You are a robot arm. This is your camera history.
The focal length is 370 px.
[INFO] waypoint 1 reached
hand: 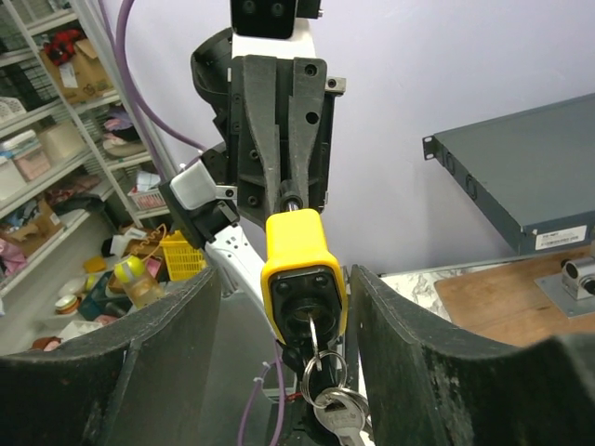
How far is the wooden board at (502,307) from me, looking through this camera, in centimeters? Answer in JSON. {"answer_cm": 65.7}
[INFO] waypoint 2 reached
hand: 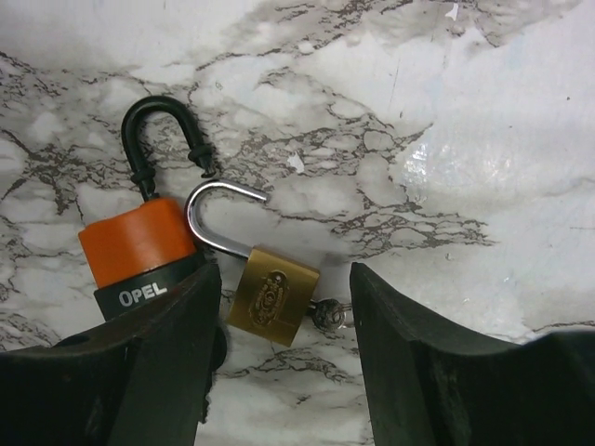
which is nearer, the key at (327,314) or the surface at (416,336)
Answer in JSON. {"answer": "surface at (416,336)"}
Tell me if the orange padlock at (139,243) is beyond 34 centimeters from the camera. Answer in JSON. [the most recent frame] {"answer": false}
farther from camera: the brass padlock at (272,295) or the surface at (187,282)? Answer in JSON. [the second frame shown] {"answer": "brass padlock at (272,295)"}
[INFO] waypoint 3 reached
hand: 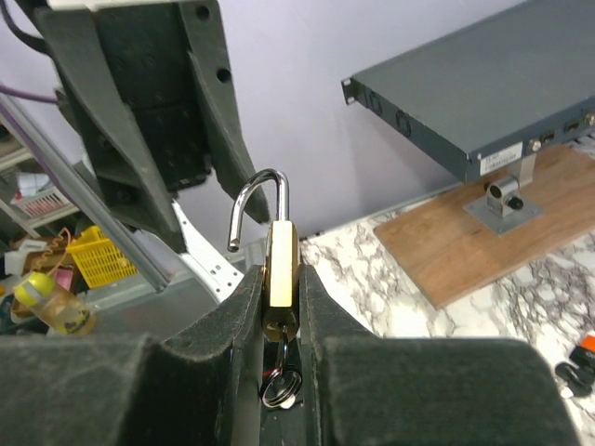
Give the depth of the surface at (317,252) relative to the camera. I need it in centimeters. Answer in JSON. {"answer_cm": 77.3}
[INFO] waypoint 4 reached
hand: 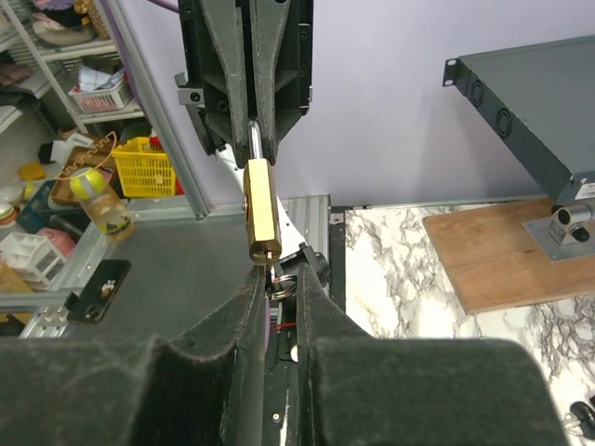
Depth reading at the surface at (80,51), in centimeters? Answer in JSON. {"answer_cm": 193.9}
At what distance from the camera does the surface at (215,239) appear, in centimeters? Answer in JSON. {"answer_cm": 79.8}
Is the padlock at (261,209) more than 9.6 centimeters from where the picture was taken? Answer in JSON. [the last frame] {"answer": true}
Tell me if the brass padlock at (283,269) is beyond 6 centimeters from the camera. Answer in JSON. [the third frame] {"answer": true}
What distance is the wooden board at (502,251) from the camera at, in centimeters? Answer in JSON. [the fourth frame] {"answer_cm": 65.5}
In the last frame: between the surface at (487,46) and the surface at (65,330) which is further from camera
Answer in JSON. {"answer": "surface at (65,330)"}
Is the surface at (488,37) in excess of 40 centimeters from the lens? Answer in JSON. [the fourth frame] {"answer": true}
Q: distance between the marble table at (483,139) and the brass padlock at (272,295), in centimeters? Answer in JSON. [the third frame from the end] {"answer_cm": 11.0}
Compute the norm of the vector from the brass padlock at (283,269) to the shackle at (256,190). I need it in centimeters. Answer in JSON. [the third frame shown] {"answer_cm": 5.7}
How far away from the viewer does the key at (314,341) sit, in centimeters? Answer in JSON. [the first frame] {"answer_cm": 12.5}
